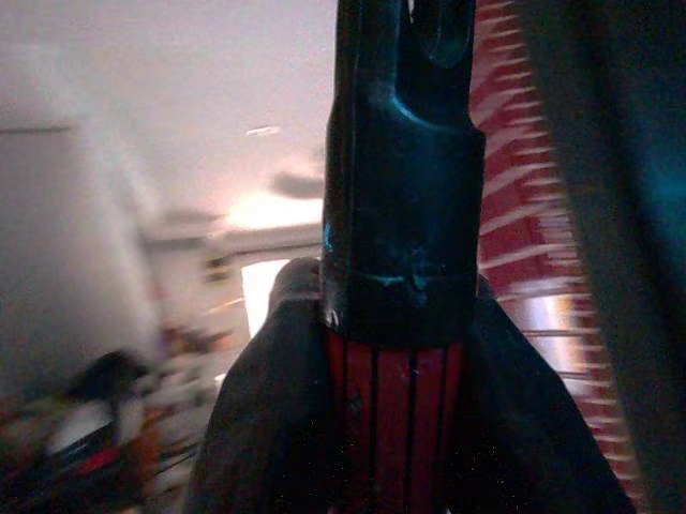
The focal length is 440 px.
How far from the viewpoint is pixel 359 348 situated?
0.198ft

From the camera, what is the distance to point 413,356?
0.197ft

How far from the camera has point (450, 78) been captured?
57 mm

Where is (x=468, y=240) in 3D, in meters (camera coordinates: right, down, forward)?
(0.017, -0.002, 0.060)

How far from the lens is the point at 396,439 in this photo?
0.062 metres

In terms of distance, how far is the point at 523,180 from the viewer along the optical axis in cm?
53.5

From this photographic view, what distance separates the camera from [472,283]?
0.202 feet

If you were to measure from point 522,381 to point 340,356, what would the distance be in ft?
0.079

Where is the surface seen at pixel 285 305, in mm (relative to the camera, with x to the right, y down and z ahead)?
(-9, 7, 67)

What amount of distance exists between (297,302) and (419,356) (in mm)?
20

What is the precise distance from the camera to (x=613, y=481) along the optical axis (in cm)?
5.4

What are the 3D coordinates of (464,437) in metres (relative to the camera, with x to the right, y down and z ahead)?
(0.016, 0.025, 0.060)

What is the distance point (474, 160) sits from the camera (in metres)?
0.059

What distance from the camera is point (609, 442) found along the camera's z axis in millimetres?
500

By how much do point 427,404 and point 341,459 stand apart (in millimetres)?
15

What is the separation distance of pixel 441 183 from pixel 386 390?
0.095 feet

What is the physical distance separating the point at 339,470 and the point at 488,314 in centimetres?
3.1

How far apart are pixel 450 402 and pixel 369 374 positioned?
12mm
